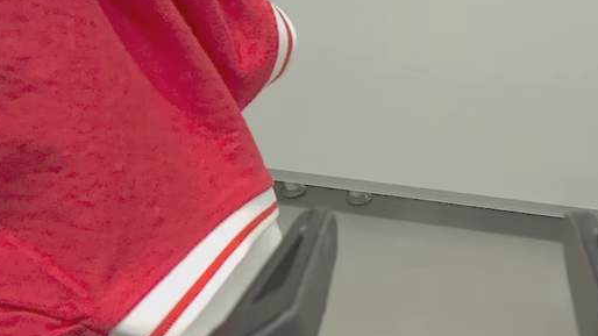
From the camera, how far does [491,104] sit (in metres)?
0.659

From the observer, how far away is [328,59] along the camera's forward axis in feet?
2.334

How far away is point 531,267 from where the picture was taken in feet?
2.353

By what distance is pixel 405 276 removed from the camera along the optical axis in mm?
739

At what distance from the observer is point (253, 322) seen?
85 mm

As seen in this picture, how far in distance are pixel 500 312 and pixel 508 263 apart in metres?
0.091

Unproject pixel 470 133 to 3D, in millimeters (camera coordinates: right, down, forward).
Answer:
(213, -44, 691)

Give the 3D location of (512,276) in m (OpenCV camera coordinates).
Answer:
(0.277, 0.143, 0.709)

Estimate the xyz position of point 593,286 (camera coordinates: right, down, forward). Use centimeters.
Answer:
(4.5, 1.8, 8.0)

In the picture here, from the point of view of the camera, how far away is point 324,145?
786 mm

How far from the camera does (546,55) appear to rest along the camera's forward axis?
602 mm

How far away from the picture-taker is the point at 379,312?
27.38 inches

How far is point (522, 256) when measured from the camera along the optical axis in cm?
73.4
